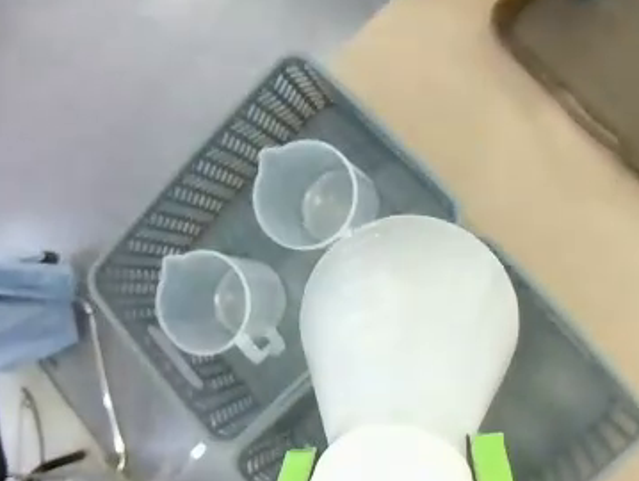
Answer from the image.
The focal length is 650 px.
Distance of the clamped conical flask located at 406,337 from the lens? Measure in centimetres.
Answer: 16.8 centimetres
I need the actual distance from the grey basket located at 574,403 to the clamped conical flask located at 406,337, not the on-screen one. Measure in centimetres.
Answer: 49.1 centimetres
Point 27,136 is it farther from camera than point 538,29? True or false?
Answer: true
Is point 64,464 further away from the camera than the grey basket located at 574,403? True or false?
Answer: true
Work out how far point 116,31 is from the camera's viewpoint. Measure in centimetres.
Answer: 192.1 centimetres
